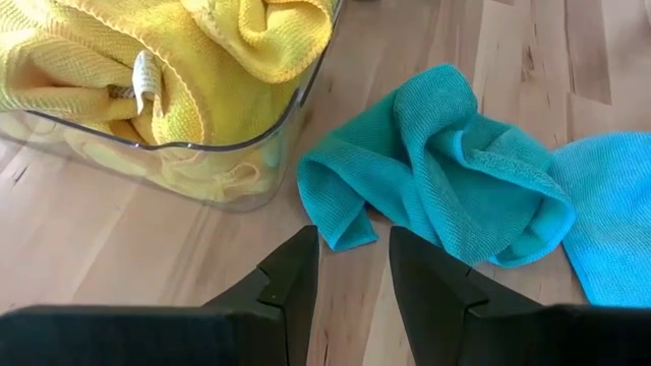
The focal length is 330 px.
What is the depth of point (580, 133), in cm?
29.0
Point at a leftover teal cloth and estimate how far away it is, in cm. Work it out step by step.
Location: (446, 168)
Edge pixels: (375, 105), (481, 261)
Apparent span = sqrt((481 - 375)^2 + (261 - 105)^2) = 189 px
True span ≈ 13.1 cm
Distance = focal length * true span / apparent span = 330 * 13.1 / 189 = 22.9 cm
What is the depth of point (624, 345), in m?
0.04
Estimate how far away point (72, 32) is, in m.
0.14
